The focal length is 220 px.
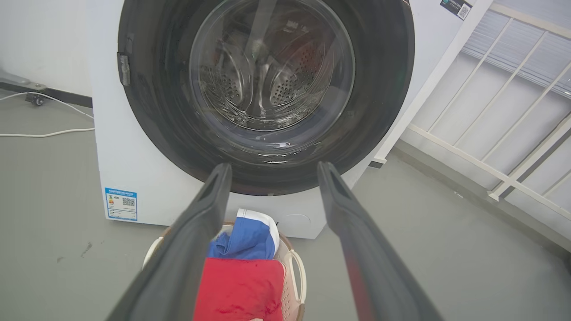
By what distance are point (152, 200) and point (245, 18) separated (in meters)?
0.46

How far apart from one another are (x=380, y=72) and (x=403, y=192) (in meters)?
1.08

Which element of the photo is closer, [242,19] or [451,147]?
[242,19]

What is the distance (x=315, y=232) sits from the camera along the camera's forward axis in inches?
27.93

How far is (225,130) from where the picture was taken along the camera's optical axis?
0.48 meters

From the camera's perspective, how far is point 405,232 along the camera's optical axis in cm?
96.4

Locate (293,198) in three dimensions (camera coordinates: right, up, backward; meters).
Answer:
(0.028, -0.120, -0.597)

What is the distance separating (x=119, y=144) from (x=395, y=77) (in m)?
0.55

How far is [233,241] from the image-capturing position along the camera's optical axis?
483mm

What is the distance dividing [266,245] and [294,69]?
39.8 cm

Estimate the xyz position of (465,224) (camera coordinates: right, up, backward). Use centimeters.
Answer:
(103.6, -40.0, -119.3)

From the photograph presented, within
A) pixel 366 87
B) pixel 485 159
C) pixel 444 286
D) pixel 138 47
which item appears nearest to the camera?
pixel 138 47

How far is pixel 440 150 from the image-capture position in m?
1.79

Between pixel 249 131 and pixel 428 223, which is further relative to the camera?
pixel 428 223

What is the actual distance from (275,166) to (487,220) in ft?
5.19

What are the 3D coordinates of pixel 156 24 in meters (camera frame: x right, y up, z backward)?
(-0.185, 0.191, -0.314)

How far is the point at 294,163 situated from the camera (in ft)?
1.59

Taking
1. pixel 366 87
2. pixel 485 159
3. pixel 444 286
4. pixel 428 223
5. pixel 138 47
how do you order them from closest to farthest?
pixel 138 47, pixel 366 87, pixel 444 286, pixel 428 223, pixel 485 159

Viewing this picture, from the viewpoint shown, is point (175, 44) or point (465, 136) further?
point (465, 136)

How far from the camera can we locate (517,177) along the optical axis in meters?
1.55

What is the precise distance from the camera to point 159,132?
0.40m

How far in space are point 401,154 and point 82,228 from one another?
6.205 feet

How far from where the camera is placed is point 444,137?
1736mm
